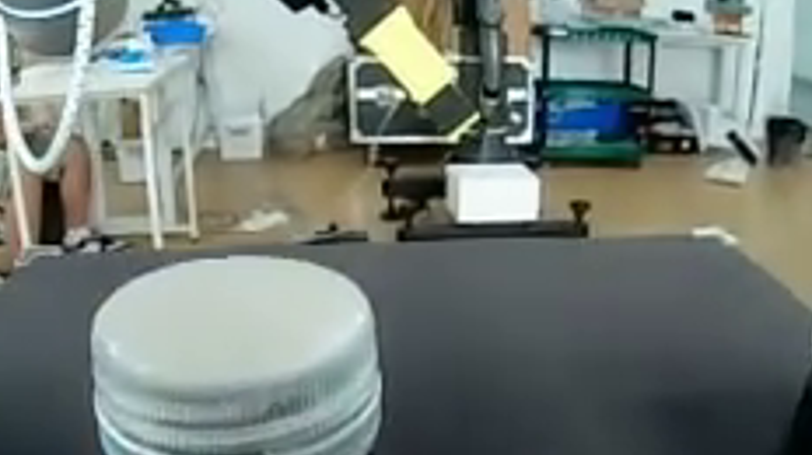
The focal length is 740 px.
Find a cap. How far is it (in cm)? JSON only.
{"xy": [236, 365], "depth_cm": 8.8}
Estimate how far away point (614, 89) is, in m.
3.823
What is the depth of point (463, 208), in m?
2.477
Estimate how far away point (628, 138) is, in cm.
385.3
